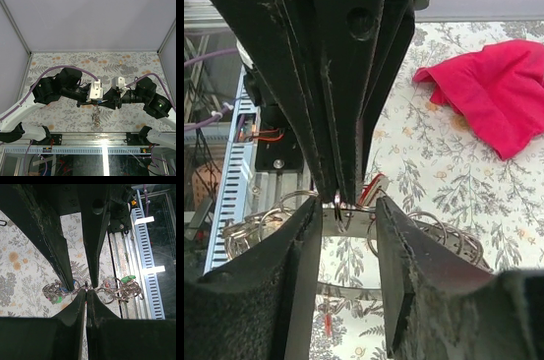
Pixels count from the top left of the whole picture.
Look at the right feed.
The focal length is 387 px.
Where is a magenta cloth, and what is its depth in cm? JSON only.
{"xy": [501, 92], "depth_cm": 59.1}
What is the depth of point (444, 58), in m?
0.69
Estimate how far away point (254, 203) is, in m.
0.53
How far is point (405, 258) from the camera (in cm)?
8.6
